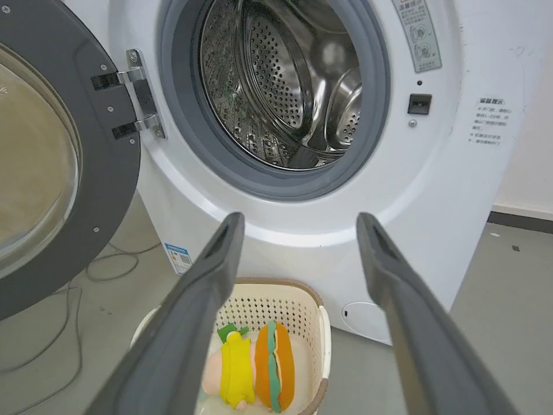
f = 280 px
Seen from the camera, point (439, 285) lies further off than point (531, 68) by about 175 mm.
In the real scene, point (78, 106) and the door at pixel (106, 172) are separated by 100 mm, point to point.
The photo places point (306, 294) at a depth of 516 mm.
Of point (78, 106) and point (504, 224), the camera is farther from point (504, 224).
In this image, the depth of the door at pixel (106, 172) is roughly 445 mm.
